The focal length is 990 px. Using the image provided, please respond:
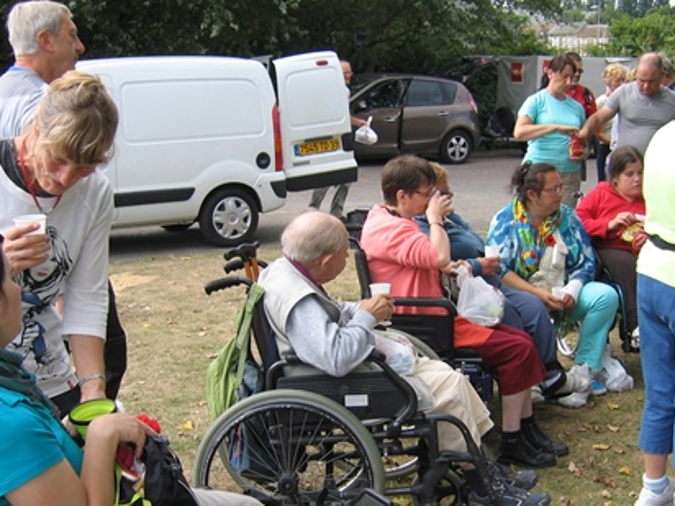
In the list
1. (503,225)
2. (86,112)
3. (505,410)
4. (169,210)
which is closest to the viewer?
(86,112)

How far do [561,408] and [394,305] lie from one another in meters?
1.52

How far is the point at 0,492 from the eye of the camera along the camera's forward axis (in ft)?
7.22

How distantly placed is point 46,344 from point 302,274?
1.08 metres

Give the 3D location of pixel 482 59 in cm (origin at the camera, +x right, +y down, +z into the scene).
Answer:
(312, -415, 2139)

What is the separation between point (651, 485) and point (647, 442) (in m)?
0.21

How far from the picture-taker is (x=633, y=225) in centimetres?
575

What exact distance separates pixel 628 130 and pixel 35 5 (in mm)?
4678

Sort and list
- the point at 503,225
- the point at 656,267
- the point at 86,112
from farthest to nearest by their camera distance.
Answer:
the point at 503,225 → the point at 656,267 → the point at 86,112

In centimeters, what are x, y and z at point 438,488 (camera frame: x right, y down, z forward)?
(39, 92, 379)

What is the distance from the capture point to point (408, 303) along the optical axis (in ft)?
14.6

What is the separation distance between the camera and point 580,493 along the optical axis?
430cm

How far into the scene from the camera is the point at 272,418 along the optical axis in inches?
147

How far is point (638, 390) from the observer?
18.3ft

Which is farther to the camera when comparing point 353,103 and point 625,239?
point 353,103

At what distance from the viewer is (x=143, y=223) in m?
9.81

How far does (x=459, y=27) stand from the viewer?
19.8m

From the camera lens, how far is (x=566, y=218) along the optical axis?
18.2ft

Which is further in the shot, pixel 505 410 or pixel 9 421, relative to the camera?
pixel 505 410

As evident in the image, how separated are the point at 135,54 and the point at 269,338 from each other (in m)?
14.4

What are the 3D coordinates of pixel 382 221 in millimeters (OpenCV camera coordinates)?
(213, -146, 4673)

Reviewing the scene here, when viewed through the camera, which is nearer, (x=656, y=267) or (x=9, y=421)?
(x=9, y=421)

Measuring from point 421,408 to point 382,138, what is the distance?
13.2m
